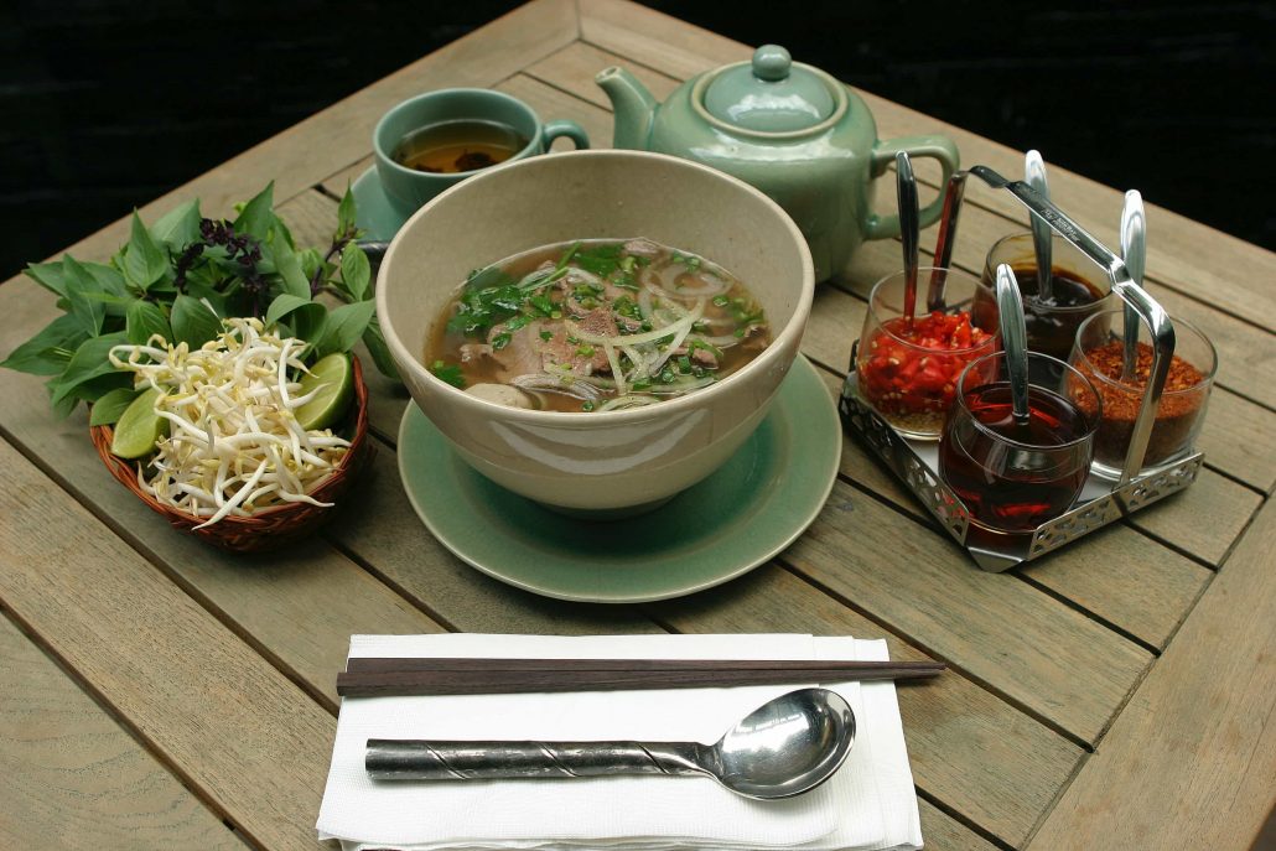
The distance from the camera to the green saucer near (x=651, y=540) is 79.5 cm.
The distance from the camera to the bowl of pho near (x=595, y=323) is 83.4 cm.
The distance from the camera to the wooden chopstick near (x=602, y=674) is 73.7 cm.
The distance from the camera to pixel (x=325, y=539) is 81.6 cm.
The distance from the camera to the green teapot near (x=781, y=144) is 90.1 cm.
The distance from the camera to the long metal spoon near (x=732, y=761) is 70.7 cm.
